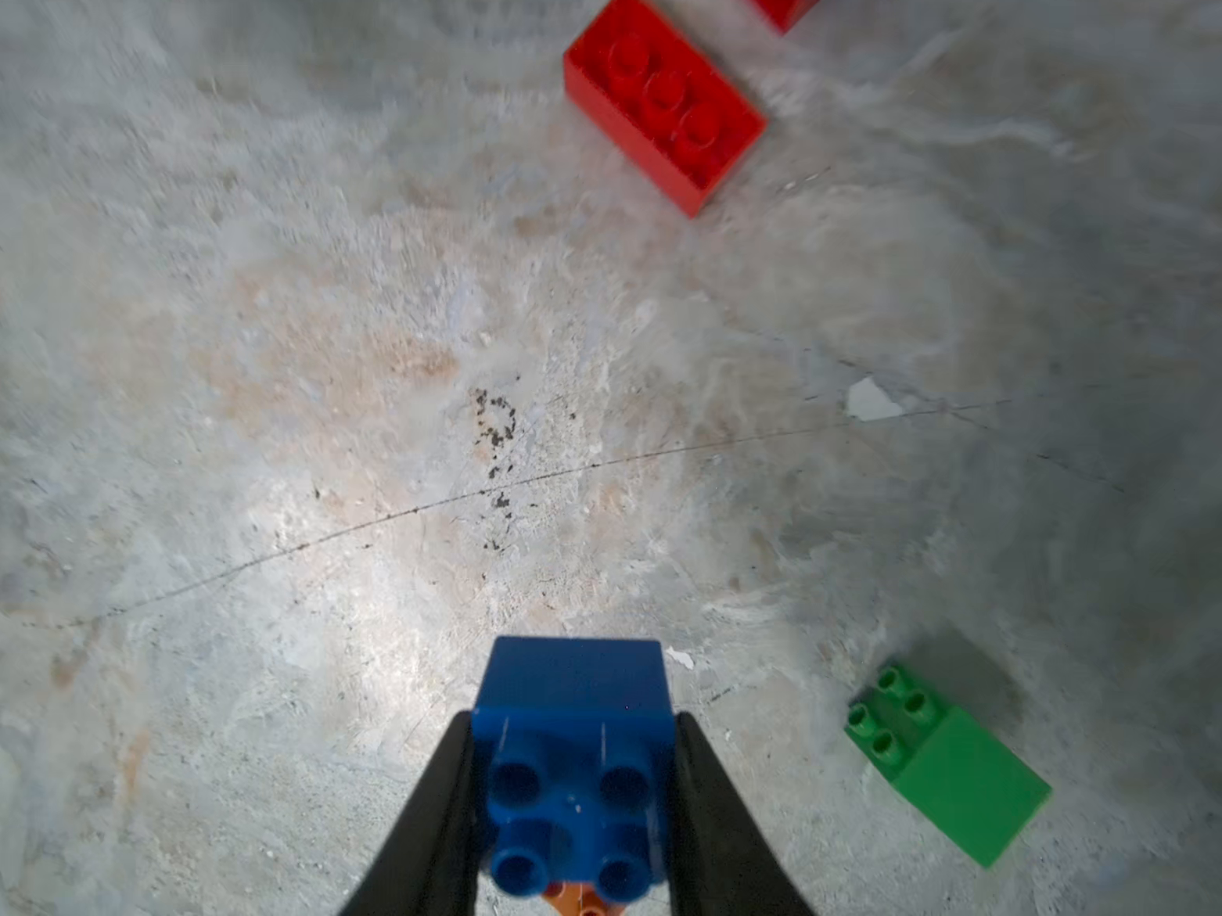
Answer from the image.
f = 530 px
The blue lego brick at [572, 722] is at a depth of 3.2in.
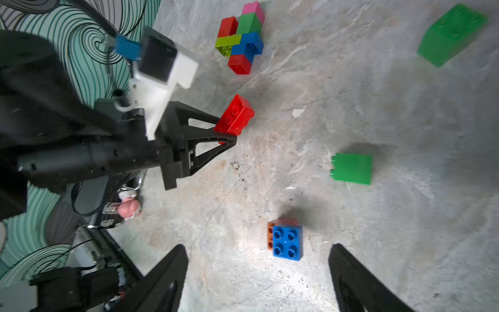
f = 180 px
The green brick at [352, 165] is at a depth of 8.2in.
